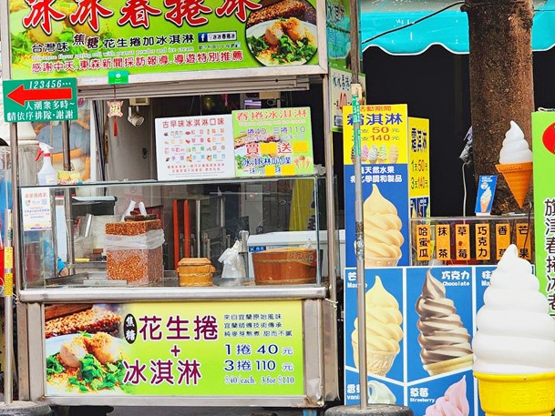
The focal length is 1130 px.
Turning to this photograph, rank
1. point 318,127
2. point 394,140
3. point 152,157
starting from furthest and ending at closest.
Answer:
point 318,127 > point 152,157 > point 394,140

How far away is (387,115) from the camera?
19.3ft

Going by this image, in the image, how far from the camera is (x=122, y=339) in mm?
6266

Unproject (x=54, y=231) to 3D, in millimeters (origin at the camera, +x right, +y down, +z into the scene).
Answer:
(-1320, 141, 6645)

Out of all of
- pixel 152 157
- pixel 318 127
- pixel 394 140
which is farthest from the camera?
pixel 318 127

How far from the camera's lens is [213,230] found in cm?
646

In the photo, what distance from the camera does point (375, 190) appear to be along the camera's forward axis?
600 cm

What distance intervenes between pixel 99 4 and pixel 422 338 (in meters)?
2.56

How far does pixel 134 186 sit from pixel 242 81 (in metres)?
0.84

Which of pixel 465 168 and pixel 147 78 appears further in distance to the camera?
pixel 465 168

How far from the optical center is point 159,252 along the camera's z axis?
6.47 meters

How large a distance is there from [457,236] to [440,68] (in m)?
5.35

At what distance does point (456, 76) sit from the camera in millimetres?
10979

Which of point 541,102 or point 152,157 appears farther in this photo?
point 541,102

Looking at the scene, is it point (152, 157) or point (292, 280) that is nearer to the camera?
point (292, 280)

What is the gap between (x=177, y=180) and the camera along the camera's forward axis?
6.23 meters

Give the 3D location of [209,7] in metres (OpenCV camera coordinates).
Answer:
(-0.38, -1.11, 6.22)

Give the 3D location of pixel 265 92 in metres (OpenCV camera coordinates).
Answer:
(-0.08, -0.75, 7.27)

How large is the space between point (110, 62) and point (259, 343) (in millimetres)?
1776

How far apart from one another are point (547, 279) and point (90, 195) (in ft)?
8.49

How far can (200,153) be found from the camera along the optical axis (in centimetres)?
621

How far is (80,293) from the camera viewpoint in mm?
6265

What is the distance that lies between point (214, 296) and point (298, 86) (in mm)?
1249
